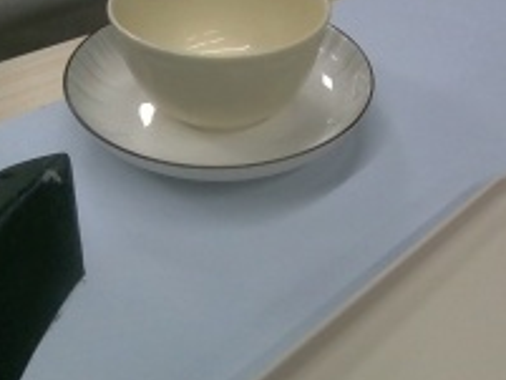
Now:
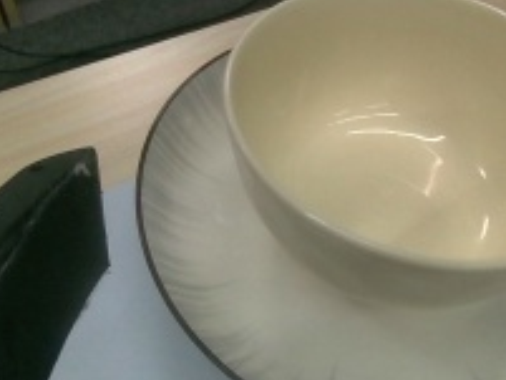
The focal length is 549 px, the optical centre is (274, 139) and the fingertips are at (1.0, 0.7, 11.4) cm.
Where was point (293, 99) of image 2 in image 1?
[158, 31]
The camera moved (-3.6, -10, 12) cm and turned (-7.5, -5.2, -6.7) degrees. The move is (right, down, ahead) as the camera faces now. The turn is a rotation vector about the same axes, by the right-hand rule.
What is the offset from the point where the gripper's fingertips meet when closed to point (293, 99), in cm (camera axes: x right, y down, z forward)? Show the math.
Match in image 1: (158, 31)
Lens distortion: small
With the camera's turn undone = (158, 31) rotated by (7.5, 5.2, 6.7) degrees = (224, -54)
Disparity in y = -54 - 99 = -153 px
Pixels from centre = -54 - 139 = -193 px
Depth = (focal length * move down - pixels from centre * move ahead) / disparity = (549 * (-10) - (-193) * 12) / (-153) = (-5490 - (-2316)) / (-153) = -3174 / (-153) = 20.7 cm
Right of the camera = (x - centre x) * depth / focal length = (293 - 274) * 20.7 / 549 = 0.7 cm
Down from the camera = (y - centre y) * depth / focal length = (99 - 139) * 20.7 / 549 = -1.5 cm
From the fingertips = (right, down, depth) - fingertips = (0.7, -1.5, 20.7) - (1.0, 0.7, 11.4) = (-0.3, -2.2, 9.3) cm
Is that point where the fingertips would close? no
